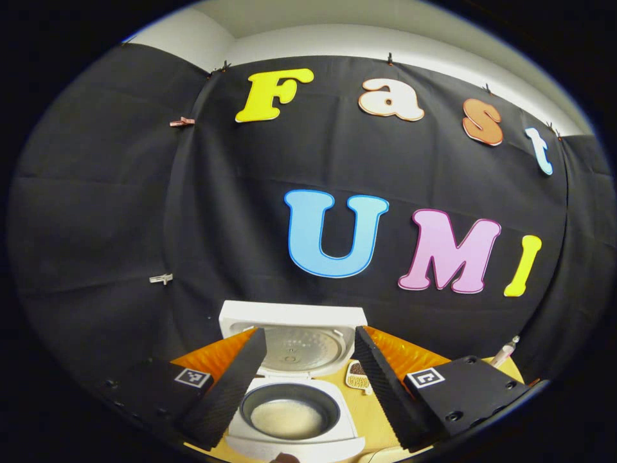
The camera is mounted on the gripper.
Compute the depth of the spot at 464,164 in camera coordinates. [millimeters]
549

Of the spot at 238,345 and the spot at 277,350, which sits deeper in the scene?
spot at 277,350

Which one is more distant from the lens: the spot at 317,339 or the spot at 189,118?
spot at 189,118

how far the spot at 277,350 from the spot at 464,164
[millimeters]
844

Please report the distance between the lens and the spot at 467,194. [millimeters]
553

What depth does the camera see the spot at 249,171 at? [millimeters]
698

